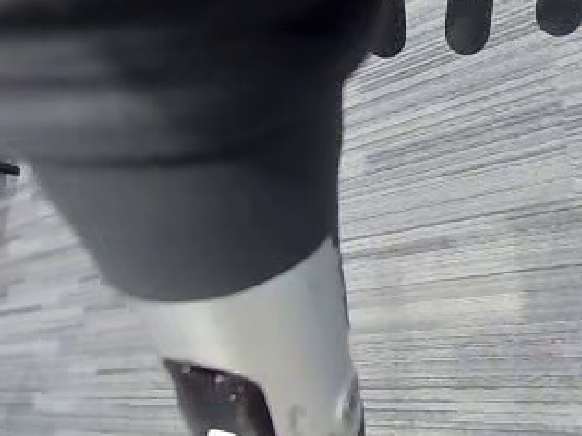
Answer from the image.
Q1. How far away from the viewer does the surface at (x=575, y=374) sit, in mm? Leave out the unit.
A1. 529

Q2. From this vantage point, how far off is the surface at (x=403, y=209), in mm? Leave out the unit.
A2. 693

Q3. Does the surface at (x=298, y=423) lie farther from the camera than the surface at (x=124, y=414)? (Y/N)
A3. N

Q4. What's the camera depth reading for the surface at (x=375, y=411), in mm? Leave out the unit.
A4. 686

Q5. camera to the surface at (x=309, y=102) distance pls
(Unit: mm) Leave out the unit.
A5. 60

